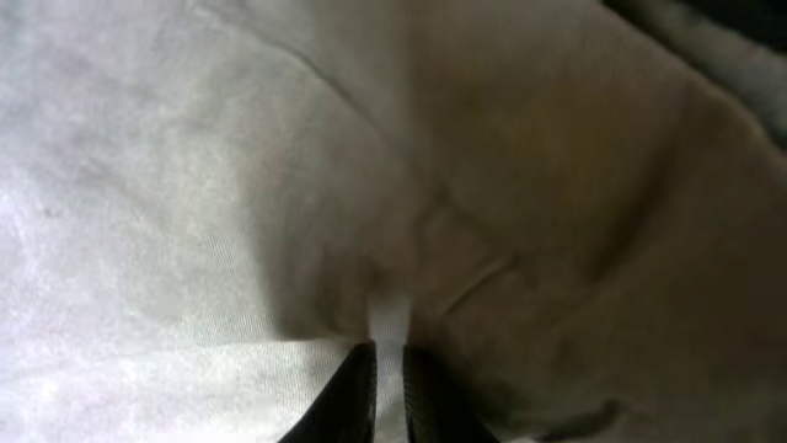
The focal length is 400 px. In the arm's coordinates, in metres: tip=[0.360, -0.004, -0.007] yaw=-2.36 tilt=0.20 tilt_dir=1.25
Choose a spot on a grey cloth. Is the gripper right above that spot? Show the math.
Grey cloth: pixel (186, 185)
Where the gripper would land: (389, 366)
Error right in the picture ≈ -0.046 m
Error up in the picture ≈ 0.042 m
Picture right, in the arm's axes = (cos(yaw), sin(yaw)) = (cos(-2.36), sin(-2.36)) = (-0.710, -0.704)
Picture up, in the arm's axes = (-sin(yaw), cos(yaw)) = (0.704, -0.710)
Move = error right × picture right + error up × picture up = -0.046 × (-0.710, -0.704) + 0.042 × (0.704, -0.710) = (0.062, 0.003) m
Target = tip + move = (0.360, -0.004) + (0.062, 0.003) = (0.422, -0.001) m
Length of the move = √(0.062² + 0.003²) = 0.062 m
Lined up (within 0.02 m)? 0.062 ≥ 0.02, so no
